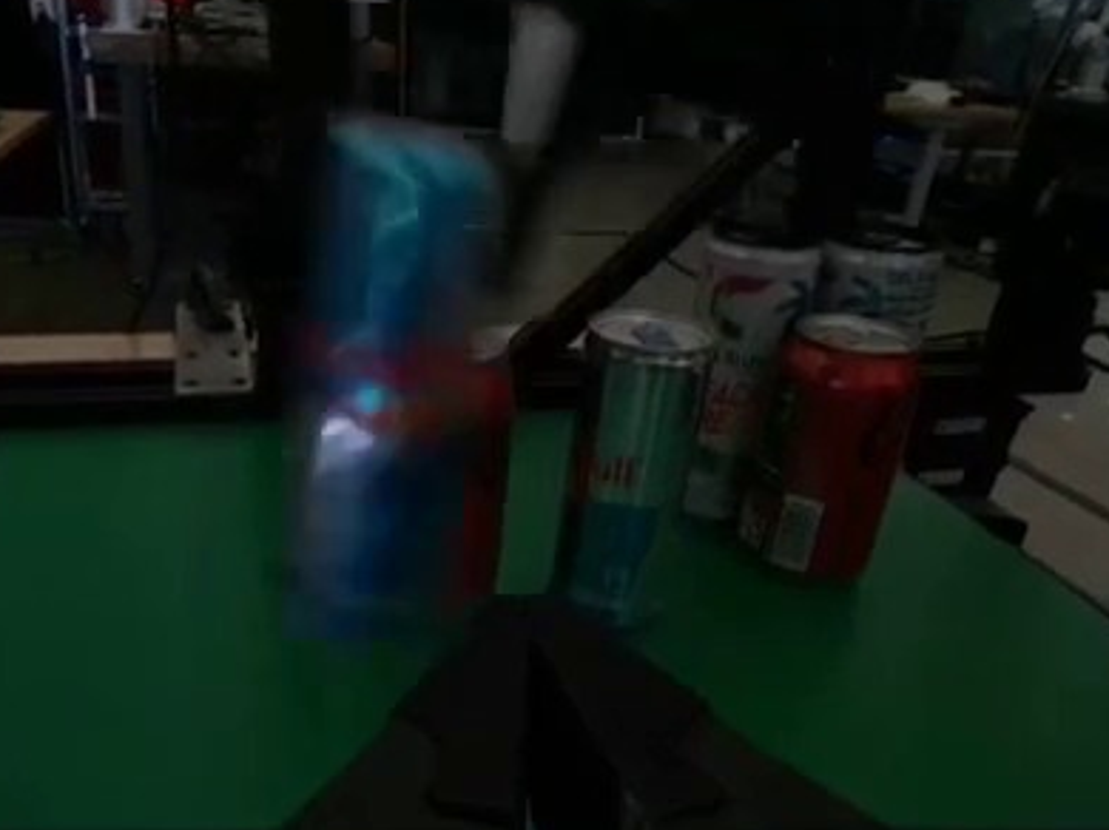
Query: Which side of the image has the red can @ (845, 399) in it, left or right?
Result: right
Query: Which would a vertical shutter slit moving right-to-left across the frame expose last, the blue can @ (382, 436) or the red can @ (845, 399)?
Result: the blue can
Query: After spinning the image half a turn, is the blue can @ (382, 436) on the right-hand side?
Result: yes
Query: A list sorted from nearest to farthest from the camera puts the blue can @ (382, 436) before the red can @ (845, 399). Is that order wrong or correct?
Result: correct
